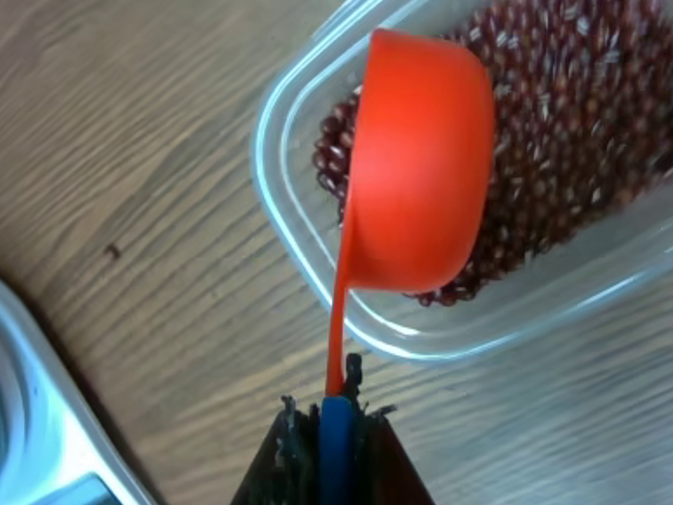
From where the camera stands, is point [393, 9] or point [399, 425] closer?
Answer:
point [393, 9]
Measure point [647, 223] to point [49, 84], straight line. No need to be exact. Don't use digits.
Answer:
twenty-nine centimetres
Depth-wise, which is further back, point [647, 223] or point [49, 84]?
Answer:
point [49, 84]
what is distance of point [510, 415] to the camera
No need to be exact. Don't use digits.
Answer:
twenty-six centimetres
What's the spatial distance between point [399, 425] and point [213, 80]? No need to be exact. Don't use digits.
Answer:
nineteen centimetres
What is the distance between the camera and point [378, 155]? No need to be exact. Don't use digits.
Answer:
twelve centimetres
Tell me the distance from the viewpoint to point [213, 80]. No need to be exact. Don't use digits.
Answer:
twenty-seven centimetres
